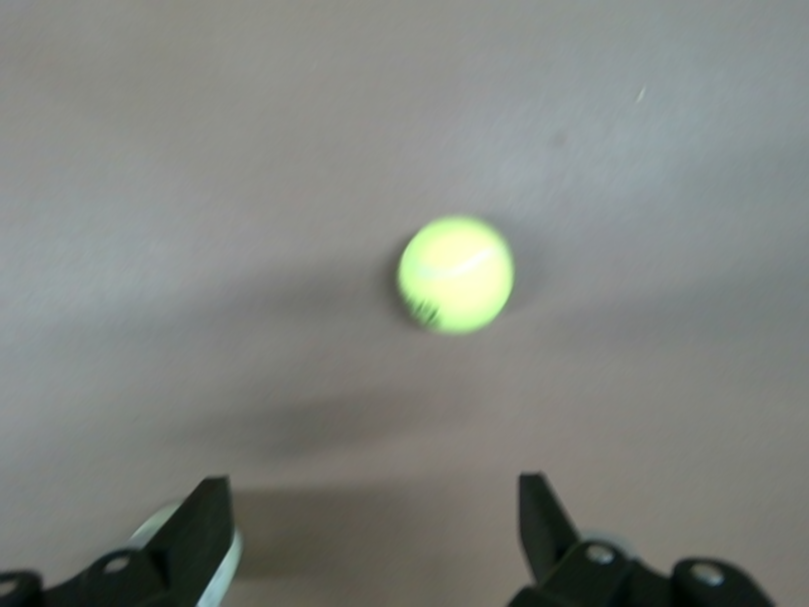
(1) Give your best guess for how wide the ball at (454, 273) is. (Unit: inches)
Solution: 2.7 inches
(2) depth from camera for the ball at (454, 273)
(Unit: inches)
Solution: 10.7 inches
